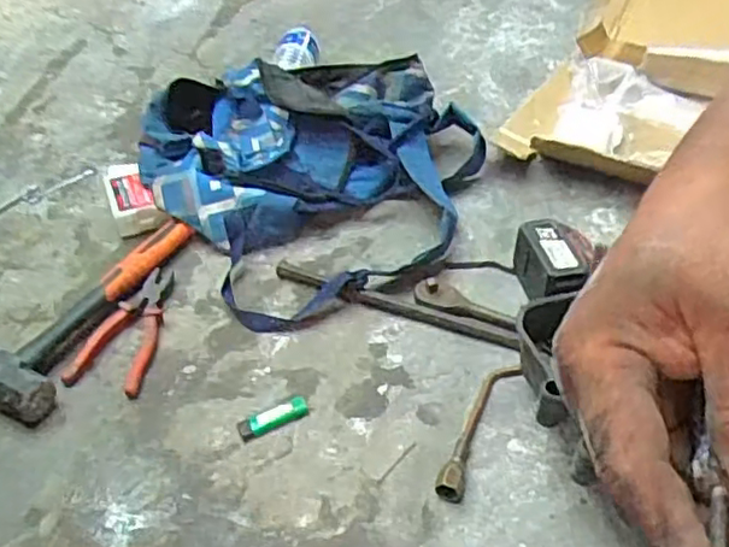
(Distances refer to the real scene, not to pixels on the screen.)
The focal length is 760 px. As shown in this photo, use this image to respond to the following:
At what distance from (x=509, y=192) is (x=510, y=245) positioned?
106mm

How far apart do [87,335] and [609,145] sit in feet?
2.56

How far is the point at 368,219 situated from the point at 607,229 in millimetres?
335

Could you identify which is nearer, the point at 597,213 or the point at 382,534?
the point at 382,534

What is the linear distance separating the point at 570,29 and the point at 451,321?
0.82 m

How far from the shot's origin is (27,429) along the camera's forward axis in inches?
33.30

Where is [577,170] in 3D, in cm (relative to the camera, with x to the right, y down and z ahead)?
(31.3, -15.1, 111.8)

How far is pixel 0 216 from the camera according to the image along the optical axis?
110.8 cm

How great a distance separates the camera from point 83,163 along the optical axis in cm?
119.5

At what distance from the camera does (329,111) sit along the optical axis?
3.559 feet

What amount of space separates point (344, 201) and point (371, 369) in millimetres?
279

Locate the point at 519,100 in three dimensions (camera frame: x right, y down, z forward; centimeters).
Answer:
(25.1, -27.9, 122.8)

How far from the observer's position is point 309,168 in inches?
41.63

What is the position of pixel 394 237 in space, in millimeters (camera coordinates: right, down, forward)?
(41, -48, 1031)

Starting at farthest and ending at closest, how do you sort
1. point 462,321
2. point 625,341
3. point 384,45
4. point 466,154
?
point 384,45 > point 466,154 > point 462,321 > point 625,341

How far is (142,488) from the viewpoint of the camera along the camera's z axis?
2.594 ft

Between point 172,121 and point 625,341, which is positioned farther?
point 172,121

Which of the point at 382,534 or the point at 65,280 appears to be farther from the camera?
the point at 65,280

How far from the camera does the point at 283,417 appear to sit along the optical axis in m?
0.84

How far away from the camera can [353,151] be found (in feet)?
3.50

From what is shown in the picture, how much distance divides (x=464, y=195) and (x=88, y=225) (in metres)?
0.53

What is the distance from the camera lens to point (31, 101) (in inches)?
51.02

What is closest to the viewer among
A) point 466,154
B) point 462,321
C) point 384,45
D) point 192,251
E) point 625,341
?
point 625,341
